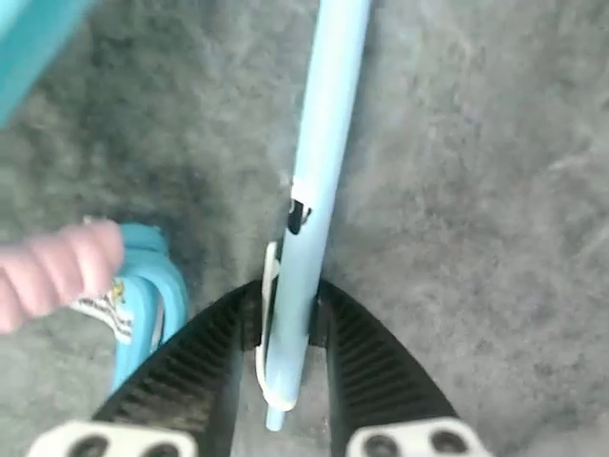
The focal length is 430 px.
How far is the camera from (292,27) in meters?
0.098

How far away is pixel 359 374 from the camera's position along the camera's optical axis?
0.092m

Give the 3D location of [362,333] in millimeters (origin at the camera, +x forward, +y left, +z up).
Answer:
(103, -12, -25)

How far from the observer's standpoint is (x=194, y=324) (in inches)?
4.08

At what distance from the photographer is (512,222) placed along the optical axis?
0.374 ft

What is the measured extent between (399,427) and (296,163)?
0.203 ft

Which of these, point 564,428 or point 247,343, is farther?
point 564,428

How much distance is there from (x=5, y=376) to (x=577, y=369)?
0.172 m

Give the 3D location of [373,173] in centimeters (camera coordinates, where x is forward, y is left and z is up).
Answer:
(10.9, -1.5, 1.4)

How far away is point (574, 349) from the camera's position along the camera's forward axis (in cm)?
12.7

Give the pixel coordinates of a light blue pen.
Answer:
[319, 182]

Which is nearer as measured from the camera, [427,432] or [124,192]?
[427,432]

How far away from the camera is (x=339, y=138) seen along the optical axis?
3.93 inches

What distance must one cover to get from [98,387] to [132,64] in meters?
0.093

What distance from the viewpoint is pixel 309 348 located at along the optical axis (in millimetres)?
125

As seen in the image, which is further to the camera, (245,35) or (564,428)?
(564,428)

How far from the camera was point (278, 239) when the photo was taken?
0.375 feet

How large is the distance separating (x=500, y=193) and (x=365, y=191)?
3.5 cm
